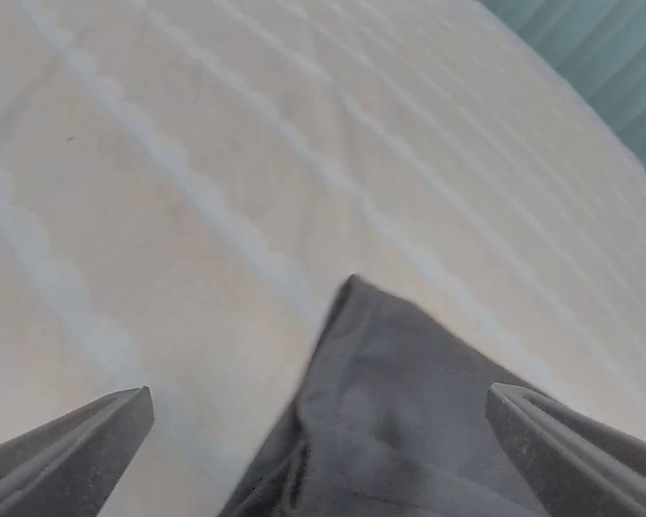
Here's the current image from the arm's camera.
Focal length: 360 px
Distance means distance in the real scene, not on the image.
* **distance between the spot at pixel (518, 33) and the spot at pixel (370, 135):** 1481 mm.
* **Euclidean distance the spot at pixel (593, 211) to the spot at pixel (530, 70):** 483 mm.
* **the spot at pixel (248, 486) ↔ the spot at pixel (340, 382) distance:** 58 mm.
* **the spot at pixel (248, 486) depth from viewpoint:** 120 mm.
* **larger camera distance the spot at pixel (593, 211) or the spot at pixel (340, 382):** The spot at pixel (593, 211).
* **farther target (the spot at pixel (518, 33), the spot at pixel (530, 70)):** The spot at pixel (518, 33).
